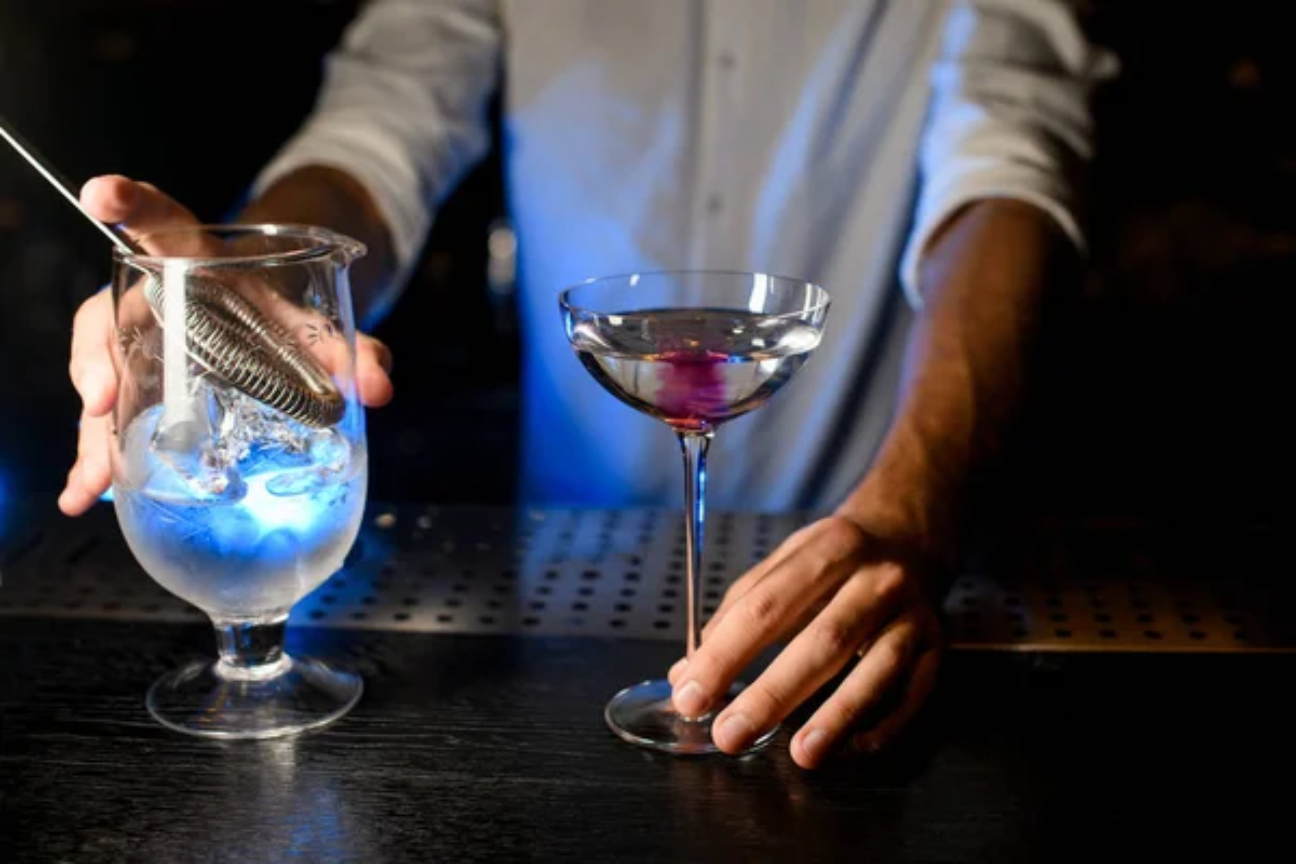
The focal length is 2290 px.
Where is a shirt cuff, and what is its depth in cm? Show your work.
Position in the image: (981, 191)
Edges: (910, 236), (1061, 184)
Apparent size = √((1061 - 910)² + (236 - 184)²) = 160 px
Physical size ≈ 8.4 cm
Distance = focal length · physical size / apparent size = 2290 · 8.4 / 160 = 120.2 cm
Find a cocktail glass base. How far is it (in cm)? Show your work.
Position in the image: (253, 698)
Edges: (147, 703), (361, 692)
Apparent size = √((361 - 147)² + (703 - 692)²) = 214 px
Physical size ≈ 8.0 cm
Distance = focal length · physical size / apparent size = 2290 · 8.0 / 214 = 85.6 cm
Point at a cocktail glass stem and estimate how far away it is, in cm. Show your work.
Position in the image: (694, 525)
Edges: (692, 657), (694, 433)
Apparent size = √((694 - 692)² + (657 - 433)²) = 224 px
Physical size ≈ 8.3 cm
Distance = focal length · physical size / apparent size = 2290 · 8.3 / 224 = 84.9 cm
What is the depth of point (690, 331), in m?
0.830
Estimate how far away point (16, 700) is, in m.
0.863
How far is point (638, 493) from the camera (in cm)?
140.8
